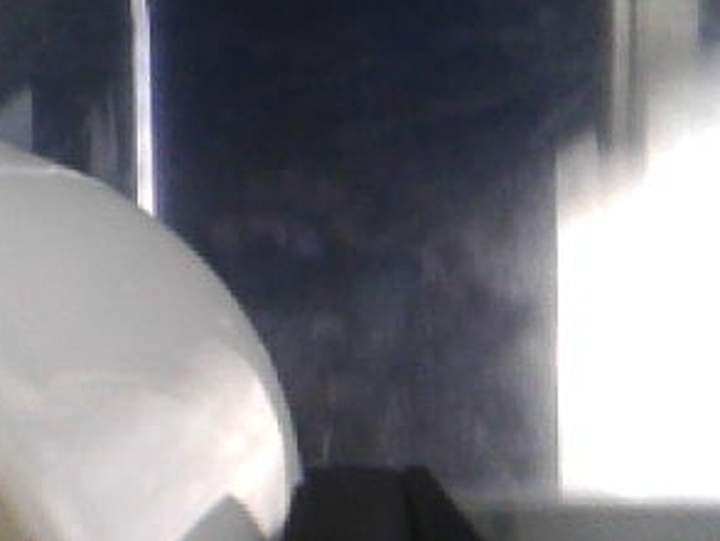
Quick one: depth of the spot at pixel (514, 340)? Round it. 42 cm
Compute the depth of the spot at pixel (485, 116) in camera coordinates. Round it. 51 cm
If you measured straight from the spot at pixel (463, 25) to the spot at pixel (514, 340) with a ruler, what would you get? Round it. 19 cm
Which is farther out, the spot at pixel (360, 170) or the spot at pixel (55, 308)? the spot at pixel (360, 170)
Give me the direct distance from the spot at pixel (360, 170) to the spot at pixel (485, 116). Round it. 6 cm
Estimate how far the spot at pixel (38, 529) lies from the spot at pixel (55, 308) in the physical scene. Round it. 2 cm
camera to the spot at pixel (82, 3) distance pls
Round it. 59 cm
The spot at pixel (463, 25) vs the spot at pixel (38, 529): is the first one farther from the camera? yep
